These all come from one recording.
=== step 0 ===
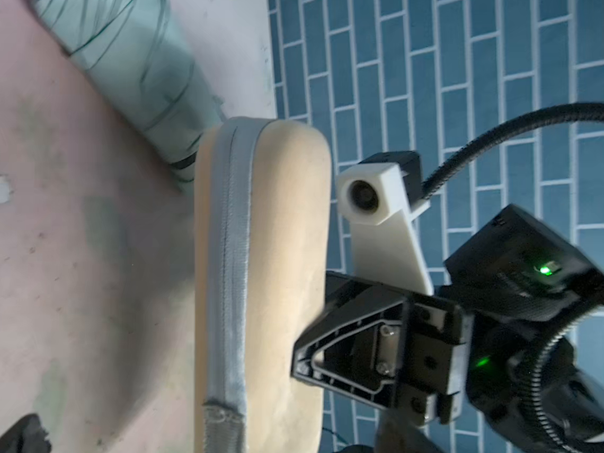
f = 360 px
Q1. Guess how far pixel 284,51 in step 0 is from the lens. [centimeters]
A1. The depth is 67.1 centimeters.

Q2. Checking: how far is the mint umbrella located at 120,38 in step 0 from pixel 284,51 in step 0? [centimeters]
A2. approx 57.5 centimeters

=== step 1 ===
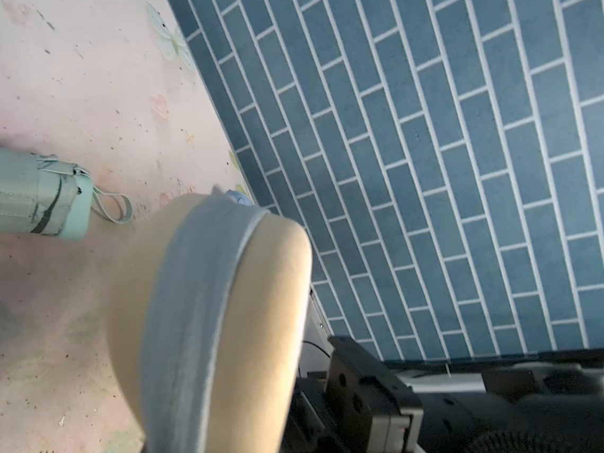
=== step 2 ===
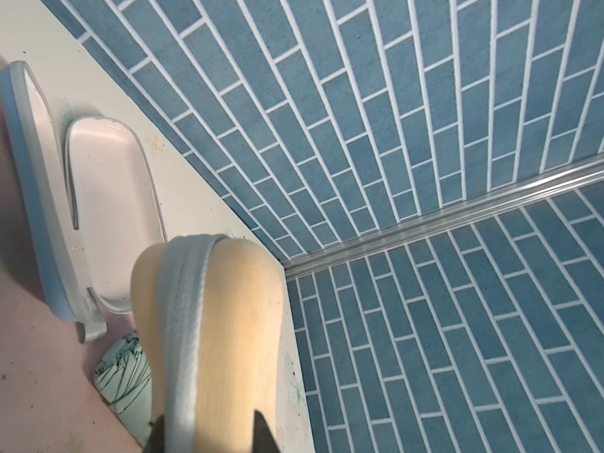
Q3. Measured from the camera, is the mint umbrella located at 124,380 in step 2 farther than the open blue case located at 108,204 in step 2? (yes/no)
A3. no

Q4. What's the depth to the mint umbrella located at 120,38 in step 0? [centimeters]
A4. Roughly 14.4 centimeters.

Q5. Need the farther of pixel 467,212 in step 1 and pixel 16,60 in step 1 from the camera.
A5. Pixel 467,212 in step 1 is further away.

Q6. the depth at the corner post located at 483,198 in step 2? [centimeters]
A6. 79.9 centimeters, roughly.

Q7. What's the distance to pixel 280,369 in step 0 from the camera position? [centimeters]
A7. About 16.6 centimeters.

